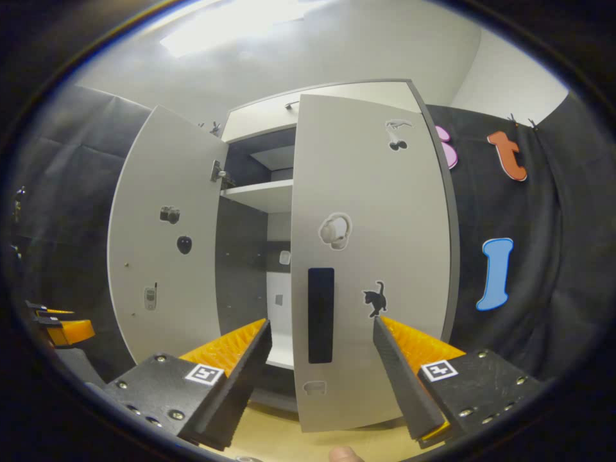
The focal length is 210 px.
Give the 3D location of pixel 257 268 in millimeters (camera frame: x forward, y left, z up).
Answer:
(638, 163, -136)

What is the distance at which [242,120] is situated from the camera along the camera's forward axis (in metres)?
0.469

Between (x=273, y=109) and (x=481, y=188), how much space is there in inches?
29.79

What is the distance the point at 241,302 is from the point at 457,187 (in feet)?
2.765

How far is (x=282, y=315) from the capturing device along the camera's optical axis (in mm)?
667

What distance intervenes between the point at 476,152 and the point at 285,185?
2.438 ft

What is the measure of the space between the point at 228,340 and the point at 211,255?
36.9 centimetres

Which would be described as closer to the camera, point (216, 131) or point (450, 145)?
point (450, 145)

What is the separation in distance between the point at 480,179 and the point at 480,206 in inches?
4.57

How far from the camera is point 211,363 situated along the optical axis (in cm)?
7.8

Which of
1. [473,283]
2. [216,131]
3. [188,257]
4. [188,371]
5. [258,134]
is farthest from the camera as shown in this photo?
[216,131]

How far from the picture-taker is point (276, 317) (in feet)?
2.197

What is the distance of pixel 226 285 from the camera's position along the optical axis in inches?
18.83

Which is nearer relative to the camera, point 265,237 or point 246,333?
point 246,333

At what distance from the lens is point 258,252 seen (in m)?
0.650

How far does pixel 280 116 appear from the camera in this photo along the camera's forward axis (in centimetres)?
42.9

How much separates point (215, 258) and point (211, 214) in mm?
116

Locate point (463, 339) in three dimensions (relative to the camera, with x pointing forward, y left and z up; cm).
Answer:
(56.0, -64.7, -51.9)

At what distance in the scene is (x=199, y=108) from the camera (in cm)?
78.8

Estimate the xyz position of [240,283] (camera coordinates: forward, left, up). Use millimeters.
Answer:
(545, 194, -169)

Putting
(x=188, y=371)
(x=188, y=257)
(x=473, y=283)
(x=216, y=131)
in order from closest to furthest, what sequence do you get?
(x=188, y=371) < (x=188, y=257) < (x=473, y=283) < (x=216, y=131)

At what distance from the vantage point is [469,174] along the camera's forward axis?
561 millimetres
